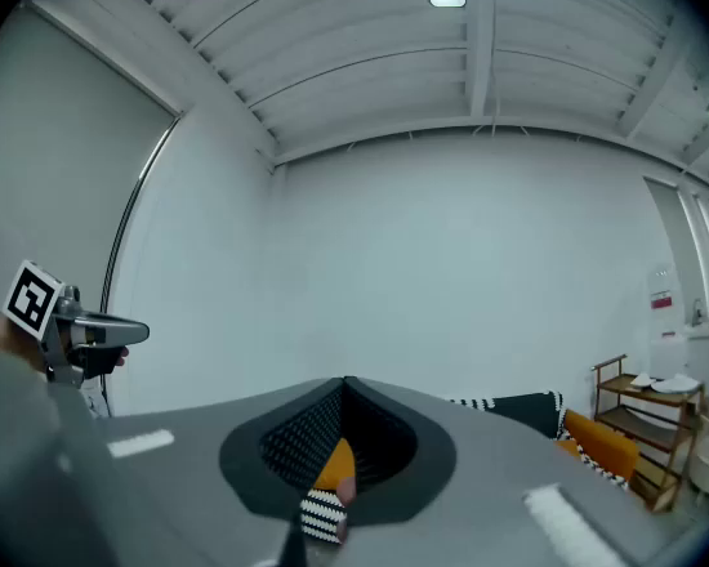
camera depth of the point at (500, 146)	117.8 cm.
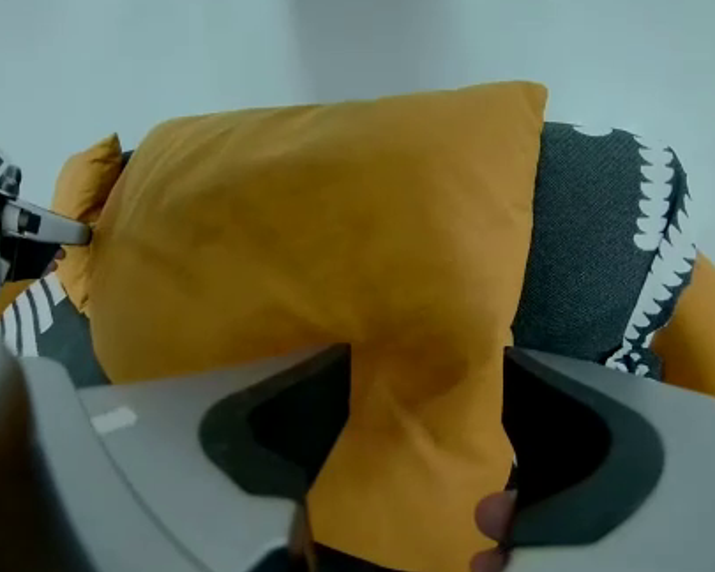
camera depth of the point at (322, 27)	23.4 cm.
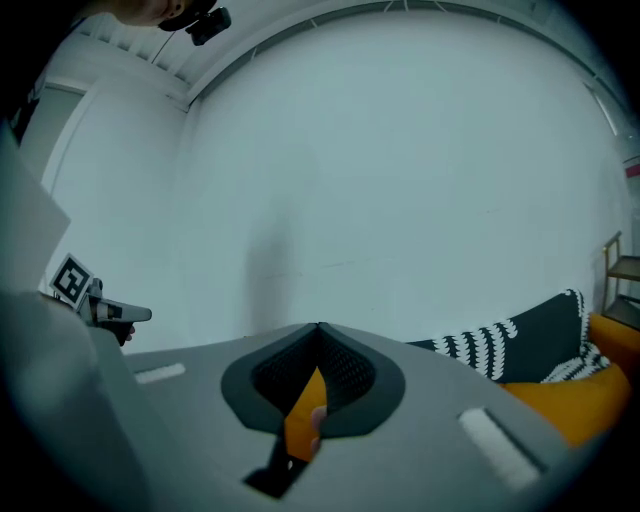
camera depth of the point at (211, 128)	76.5 cm.
